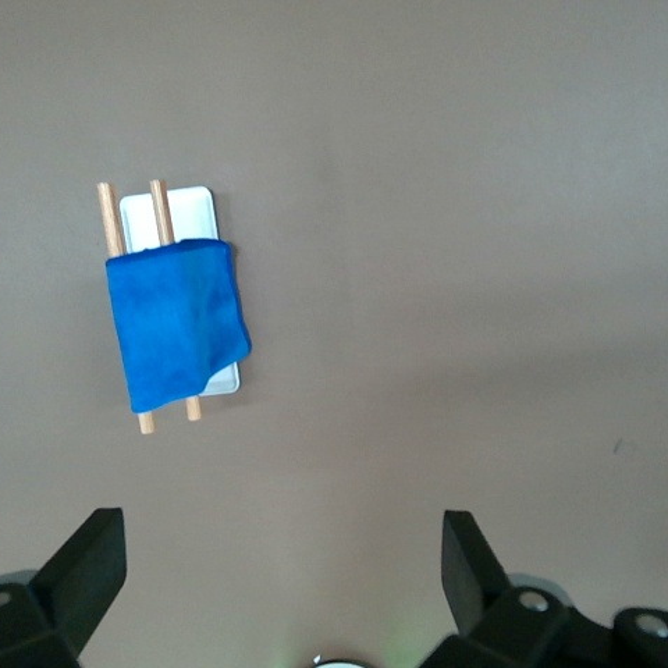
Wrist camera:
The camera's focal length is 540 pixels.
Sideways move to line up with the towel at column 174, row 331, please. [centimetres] 13.0 left
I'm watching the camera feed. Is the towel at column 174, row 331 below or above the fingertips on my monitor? above
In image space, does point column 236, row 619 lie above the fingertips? no
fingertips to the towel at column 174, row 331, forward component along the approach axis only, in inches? 14.5
